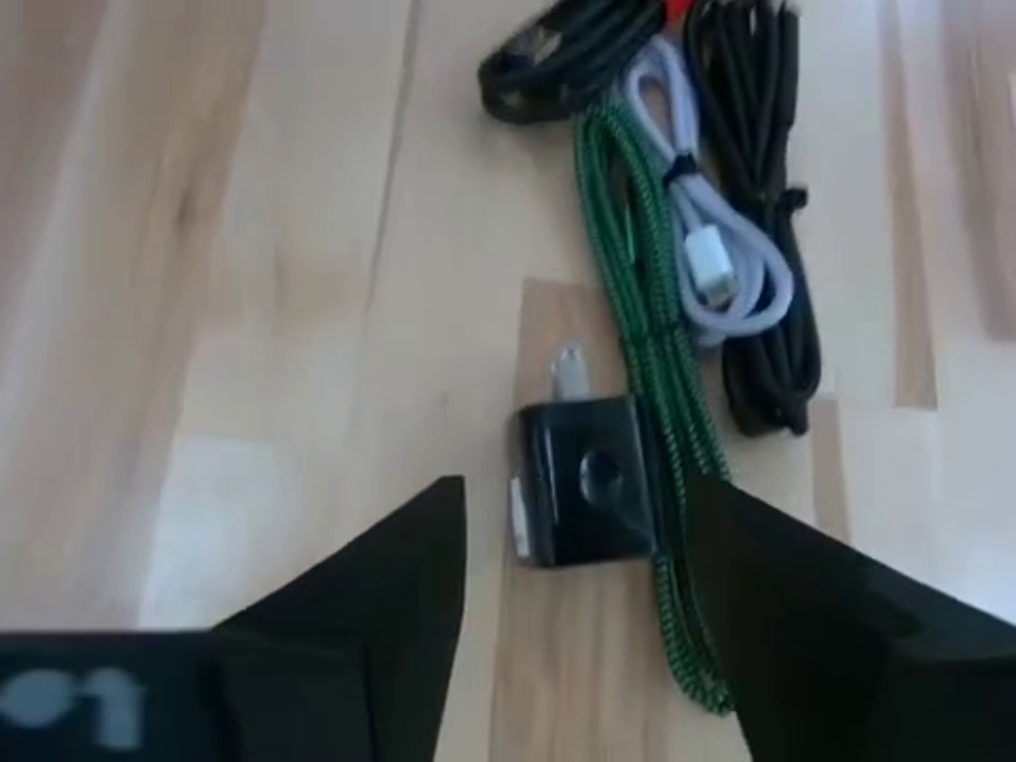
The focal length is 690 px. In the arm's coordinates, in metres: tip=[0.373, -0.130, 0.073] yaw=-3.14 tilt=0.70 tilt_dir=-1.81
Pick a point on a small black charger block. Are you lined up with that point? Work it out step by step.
Small black charger block: at (585, 485)
Spot straight below the gripper: (515, 546)
Offset right in the image ≈ 0.014 m
Offset up in the image ≈ 0.012 m
Image right, in the arm's axes = (cos(yaw), sin(yaw)) = (cos(-3.14), sin(-3.14)) = (-1.000, -0.002)
Image up, in the arm's axes = (-sin(yaw), cos(yaw)) = (0.002, -1.000)
Move = offset right * image right + offset up * image up = 0.014 * (-1.000, -0.002) + 0.012 * (0.002, -1.000) = (-0.014, -0.012) m
Goal = tip + move = (0.373, -0.130) + (-0.014, -0.012) = (0.359, -0.142) m
Distance to move = sqrt((-0.014)^2 + (-0.012)^2) = 0.018 m
Lined up (within 0.02 m)? 0.018 < 0.02, so yes
